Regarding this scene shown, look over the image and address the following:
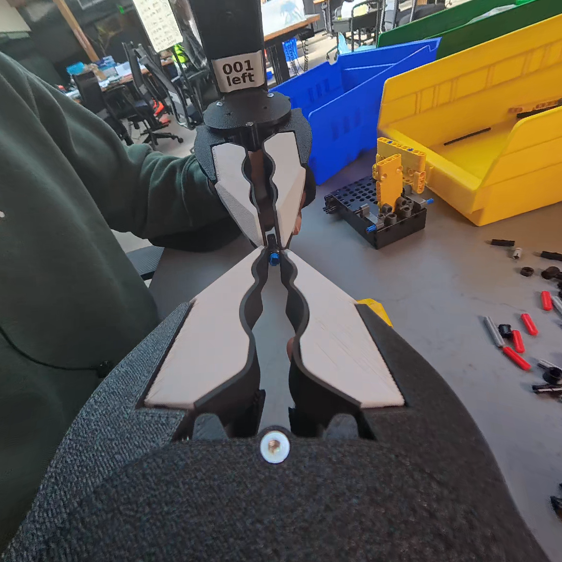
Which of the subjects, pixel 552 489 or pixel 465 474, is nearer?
pixel 465 474

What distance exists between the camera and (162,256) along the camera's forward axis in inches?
15.16

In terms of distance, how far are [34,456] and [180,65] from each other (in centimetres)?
264.9

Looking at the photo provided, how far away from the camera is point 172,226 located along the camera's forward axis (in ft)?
1.25

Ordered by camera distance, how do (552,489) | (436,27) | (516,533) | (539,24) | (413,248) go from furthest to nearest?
(436,27) → (539,24) → (413,248) → (552,489) → (516,533)

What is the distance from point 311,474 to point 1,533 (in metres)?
0.21

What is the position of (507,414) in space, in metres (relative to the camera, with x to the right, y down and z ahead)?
(0.134, 0.079, 0.159)

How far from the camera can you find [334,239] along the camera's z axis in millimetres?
308

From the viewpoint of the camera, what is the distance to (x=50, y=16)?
4785mm

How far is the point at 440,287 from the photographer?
0.23m

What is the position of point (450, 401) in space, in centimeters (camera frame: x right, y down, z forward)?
(4.1, 2.9, 6.5)

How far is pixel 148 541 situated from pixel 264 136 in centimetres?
23.1

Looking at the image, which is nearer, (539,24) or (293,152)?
(293,152)

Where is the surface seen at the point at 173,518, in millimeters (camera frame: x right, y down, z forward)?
(-17, 38, 43)

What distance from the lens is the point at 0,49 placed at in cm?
450.8

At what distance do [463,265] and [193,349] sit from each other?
0.819 ft

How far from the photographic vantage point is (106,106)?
10.389ft

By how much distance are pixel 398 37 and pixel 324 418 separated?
0.78m

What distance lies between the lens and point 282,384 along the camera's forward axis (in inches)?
8.20

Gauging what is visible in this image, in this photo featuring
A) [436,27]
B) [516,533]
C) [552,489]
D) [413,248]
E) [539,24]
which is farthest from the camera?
[436,27]

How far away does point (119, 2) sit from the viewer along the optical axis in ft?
15.81

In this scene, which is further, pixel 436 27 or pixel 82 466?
pixel 436 27

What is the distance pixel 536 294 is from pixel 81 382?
0.35m
